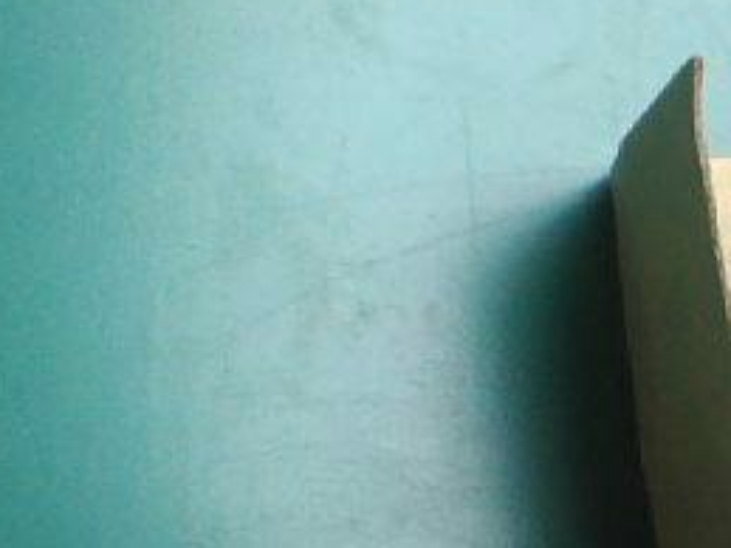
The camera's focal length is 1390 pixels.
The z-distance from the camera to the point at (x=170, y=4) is 37.5 cm.
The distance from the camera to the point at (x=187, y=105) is 37.0 cm.
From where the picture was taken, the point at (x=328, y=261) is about 36.9 cm away.
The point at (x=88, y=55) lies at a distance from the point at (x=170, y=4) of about 2.6 cm.
